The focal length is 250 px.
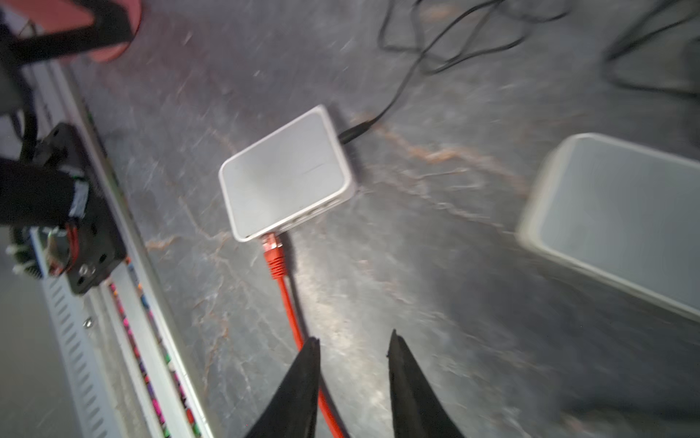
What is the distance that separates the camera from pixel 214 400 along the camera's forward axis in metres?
0.206

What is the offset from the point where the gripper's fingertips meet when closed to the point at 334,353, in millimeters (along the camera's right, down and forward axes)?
(-13, 50, 91)

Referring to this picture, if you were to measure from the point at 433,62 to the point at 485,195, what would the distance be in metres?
0.107

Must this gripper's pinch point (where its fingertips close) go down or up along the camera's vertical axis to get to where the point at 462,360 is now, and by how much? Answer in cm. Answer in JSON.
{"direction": "down", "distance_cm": 4.2}

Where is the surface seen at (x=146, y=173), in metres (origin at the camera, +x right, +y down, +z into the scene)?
(-0.224, -0.037, 0.264)

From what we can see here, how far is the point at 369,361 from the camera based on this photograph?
17.7cm

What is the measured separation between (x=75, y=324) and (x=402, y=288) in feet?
1.129

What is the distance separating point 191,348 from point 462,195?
26.0 centimetres

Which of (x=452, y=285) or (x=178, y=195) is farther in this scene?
(x=178, y=195)

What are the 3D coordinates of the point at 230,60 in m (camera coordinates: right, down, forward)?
(-0.129, -0.146, 0.255)

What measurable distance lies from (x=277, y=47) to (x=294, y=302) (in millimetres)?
224

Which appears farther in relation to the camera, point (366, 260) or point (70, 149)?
point (70, 149)

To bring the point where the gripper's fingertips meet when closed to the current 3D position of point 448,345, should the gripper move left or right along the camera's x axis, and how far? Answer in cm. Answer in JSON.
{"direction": "right", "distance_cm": 6.5}

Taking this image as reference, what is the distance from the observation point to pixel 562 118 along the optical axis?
16.7 centimetres

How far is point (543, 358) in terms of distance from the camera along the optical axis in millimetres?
151

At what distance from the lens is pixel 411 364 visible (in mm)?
72

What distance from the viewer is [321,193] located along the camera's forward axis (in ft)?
0.595

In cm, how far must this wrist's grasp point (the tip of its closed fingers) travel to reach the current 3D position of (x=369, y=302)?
9.1

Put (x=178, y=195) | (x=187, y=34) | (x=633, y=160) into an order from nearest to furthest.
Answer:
(x=633, y=160) → (x=178, y=195) → (x=187, y=34)

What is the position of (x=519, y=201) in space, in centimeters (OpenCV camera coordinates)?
(11.2, -0.6, 16.6)

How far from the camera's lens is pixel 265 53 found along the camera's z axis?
24.3 cm

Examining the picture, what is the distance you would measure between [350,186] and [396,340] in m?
0.112

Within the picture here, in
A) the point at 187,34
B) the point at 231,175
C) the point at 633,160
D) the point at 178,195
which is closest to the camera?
the point at 633,160

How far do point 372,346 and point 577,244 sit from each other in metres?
0.140

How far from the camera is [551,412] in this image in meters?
0.147

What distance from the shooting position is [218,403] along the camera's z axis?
205 millimetres

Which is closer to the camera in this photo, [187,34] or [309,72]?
[309,72]
